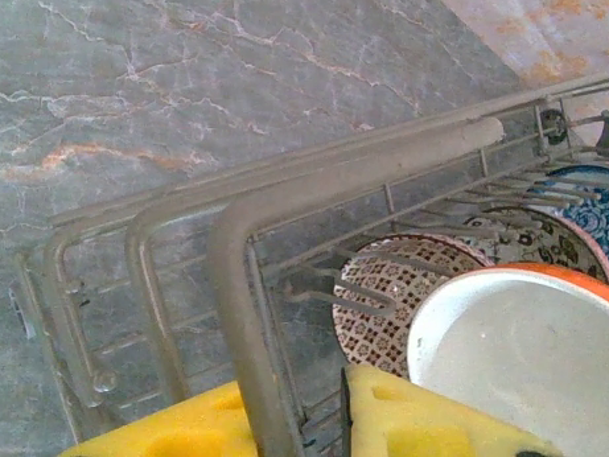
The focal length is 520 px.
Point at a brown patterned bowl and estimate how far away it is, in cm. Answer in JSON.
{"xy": [389, 266], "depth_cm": 33.3}
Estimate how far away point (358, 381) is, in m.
0.084
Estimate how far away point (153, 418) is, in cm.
7.3
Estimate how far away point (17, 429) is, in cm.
25.9
